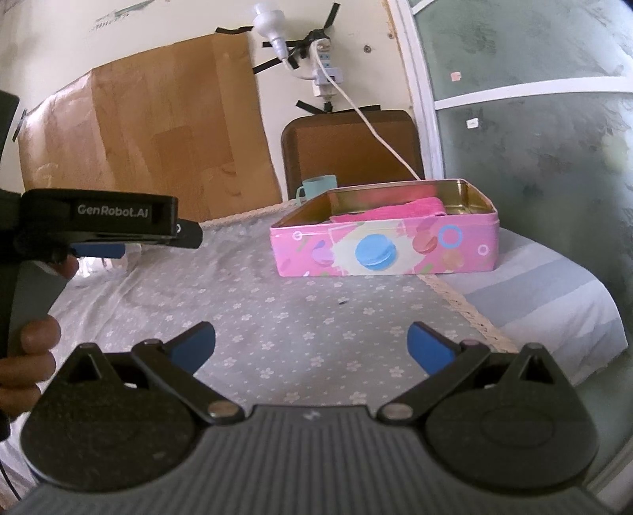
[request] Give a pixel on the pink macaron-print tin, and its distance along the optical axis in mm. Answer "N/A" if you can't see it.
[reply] <379, 252>, 337 millimeters
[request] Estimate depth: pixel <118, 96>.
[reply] 525 millimeters
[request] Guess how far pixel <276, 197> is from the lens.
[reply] 707 millimeters
